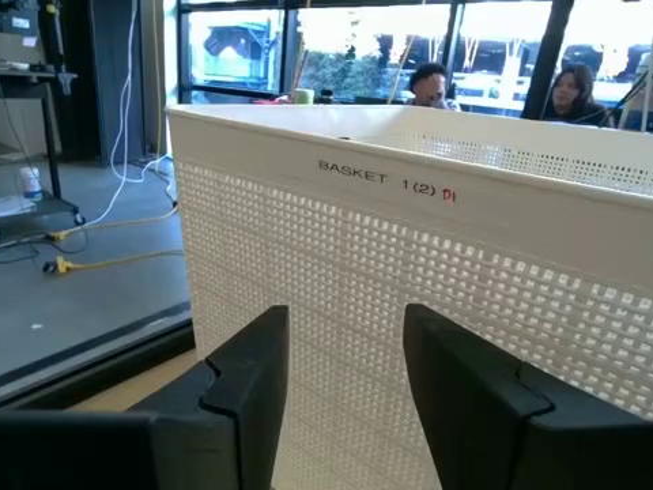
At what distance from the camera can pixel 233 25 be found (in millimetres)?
3976

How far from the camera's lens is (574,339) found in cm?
13.4

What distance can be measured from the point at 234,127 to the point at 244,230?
0.049 meters

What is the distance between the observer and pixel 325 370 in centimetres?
20.7

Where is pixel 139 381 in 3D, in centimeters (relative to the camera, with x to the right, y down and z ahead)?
(-15.4, 11.3, 34.9)

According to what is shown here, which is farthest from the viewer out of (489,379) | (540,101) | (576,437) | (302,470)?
(540,101)

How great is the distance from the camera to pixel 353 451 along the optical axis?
21.2 centimetres

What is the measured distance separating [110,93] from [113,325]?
114.74 inches

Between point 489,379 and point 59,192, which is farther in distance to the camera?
point 59,192

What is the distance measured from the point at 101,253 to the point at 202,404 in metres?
2.671

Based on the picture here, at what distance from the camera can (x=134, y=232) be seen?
276.8cm

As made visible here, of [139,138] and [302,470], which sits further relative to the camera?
[139,138]

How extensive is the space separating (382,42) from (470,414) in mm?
3622

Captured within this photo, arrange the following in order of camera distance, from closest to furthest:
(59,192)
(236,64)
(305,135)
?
1. (305,135)
2. (59,192)
3. (236,64)

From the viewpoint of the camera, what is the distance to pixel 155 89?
4.131 m

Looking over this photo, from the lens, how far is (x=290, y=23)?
144.97 inches

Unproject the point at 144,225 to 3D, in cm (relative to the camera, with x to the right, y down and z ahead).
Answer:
(-124.1, -13.4, 291.6)

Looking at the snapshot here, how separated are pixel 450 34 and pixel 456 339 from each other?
3458mm

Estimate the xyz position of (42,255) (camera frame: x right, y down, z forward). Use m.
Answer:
(-1.590, 0.057, 2.340)

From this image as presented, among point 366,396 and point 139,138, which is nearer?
point 366,396

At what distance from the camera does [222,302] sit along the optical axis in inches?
9.50

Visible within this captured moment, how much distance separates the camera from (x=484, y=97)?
313.0 cm

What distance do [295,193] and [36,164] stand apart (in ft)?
12.921
